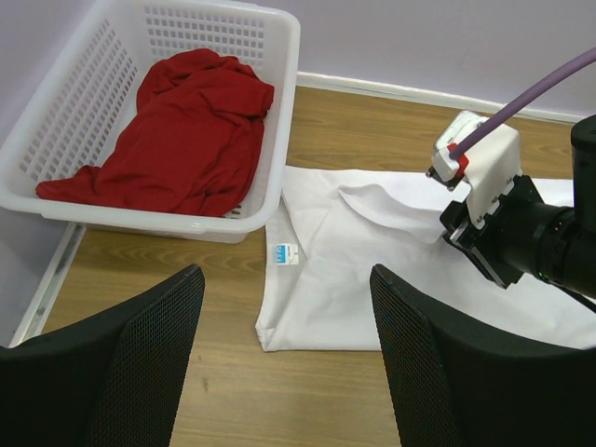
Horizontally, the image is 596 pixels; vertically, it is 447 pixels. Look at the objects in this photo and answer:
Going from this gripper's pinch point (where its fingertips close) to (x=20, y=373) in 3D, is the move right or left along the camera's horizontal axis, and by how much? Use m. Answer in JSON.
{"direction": "left", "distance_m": 0.036}

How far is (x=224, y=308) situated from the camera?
0.391m

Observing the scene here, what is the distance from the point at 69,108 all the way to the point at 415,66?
19.03 inches

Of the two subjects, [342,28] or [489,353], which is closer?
[489,353]

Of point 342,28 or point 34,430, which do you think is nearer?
point 34,430

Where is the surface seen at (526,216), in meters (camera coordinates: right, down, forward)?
(0.175, -0.009, 0.280)

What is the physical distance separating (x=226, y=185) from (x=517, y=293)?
36.3 cm

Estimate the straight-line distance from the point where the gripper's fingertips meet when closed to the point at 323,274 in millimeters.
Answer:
257

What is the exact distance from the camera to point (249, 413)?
0.344m

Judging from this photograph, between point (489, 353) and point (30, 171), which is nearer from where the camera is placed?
point (489, 353)

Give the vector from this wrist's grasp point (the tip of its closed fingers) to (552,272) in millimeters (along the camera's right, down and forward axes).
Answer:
(187, 13, 109)

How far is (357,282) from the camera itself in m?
0.415

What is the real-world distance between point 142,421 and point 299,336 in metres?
0.293

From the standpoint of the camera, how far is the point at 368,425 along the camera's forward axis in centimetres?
34.8

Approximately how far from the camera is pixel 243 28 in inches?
19.75

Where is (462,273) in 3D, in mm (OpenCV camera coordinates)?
(191, 54, 429)

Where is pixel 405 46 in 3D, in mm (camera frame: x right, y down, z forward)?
(156, -270, 537)

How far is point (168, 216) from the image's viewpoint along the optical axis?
1.053 feet

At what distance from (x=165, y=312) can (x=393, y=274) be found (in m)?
0.079

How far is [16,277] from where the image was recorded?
381 millimetres

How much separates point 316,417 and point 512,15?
0.555 meters

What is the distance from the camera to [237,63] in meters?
0.520

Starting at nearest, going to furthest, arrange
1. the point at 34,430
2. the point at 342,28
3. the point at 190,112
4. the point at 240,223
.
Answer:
the point at 34,430 < the point at 240,223 < the point at 190,112 < the point at 342,28

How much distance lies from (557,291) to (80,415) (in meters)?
0.501

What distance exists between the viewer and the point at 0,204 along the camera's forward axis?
315 mm

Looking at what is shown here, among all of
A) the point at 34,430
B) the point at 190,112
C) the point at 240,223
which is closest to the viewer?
the point at 34,430

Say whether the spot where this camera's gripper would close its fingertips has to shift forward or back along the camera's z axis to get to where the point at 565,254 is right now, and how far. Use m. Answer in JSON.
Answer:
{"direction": "forward", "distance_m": 0.099}
